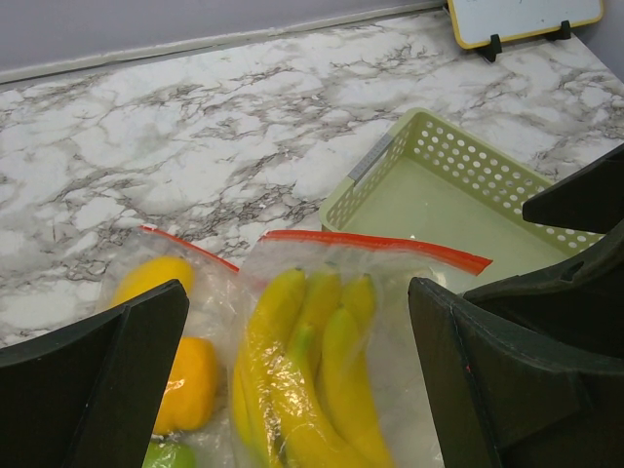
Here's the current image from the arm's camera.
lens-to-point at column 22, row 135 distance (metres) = 0.510
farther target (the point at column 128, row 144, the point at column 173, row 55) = point at column 173, row 55
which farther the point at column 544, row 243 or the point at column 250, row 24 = point at column 250, row 24
